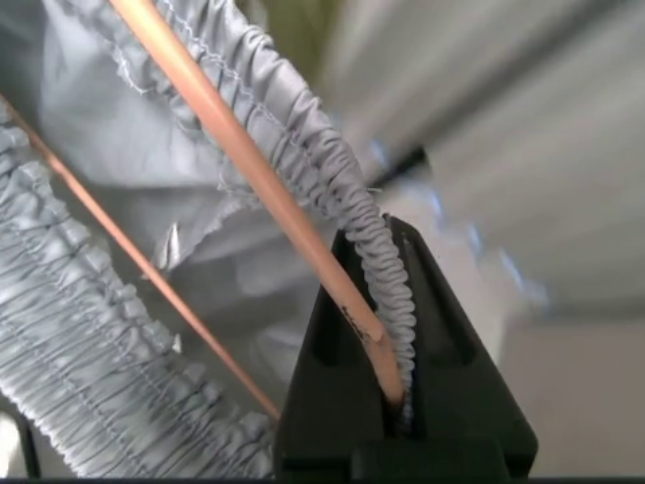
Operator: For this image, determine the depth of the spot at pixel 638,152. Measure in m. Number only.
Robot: 1.004
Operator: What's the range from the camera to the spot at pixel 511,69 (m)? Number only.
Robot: 1.008
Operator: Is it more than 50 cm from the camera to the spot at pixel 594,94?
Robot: yes
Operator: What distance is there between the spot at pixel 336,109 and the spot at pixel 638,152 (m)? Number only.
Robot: 0.821
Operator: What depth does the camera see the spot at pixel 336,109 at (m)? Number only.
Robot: 1.345
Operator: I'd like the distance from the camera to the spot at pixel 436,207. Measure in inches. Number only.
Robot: 61.2
